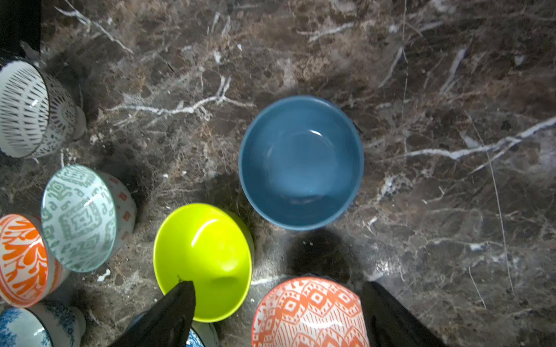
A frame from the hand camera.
Which object has the greater depth, the spot at pixel x=304, y=80 or the spot at pixel x=73, y=230? Use a full sentence. -> Checking the spot at pixel x=304, y=80 against the spot at pixel x=73, y=230, the farther from the camera turns out to be the spot at pixel x=73, y=230.
How far off is the spot at pixel x=89, y=262 from whoever took this picture? In cm, please. Use a full sentence. -> The spot at pixel x=89, y=262 has a depth from the camera of 23.9 cm.
please estimate depth for the spot at pixel x=347, y=260
In cm, please. Use a full sentence. -> From the lens, the spot at pixel x=347, y=260 is about 21.7 cm away.
Are the camera and the spot at pixel x=411, y=22 more than 8 cm apart? Answer yes or no. -> yes
The spot at pixel x=355, y=41 is how far from the camera? In cm, please. Use a full sentence. -> The photo places the spot at pixel x=355, y=41 at a depth of 20.9 cm.
Say the depth of the spot at pixel x=54, y=336. In cm, please. Use a full sentence. -> The spot at pixel x=54, y=336 has a depth from the camera of 24.9 cm.
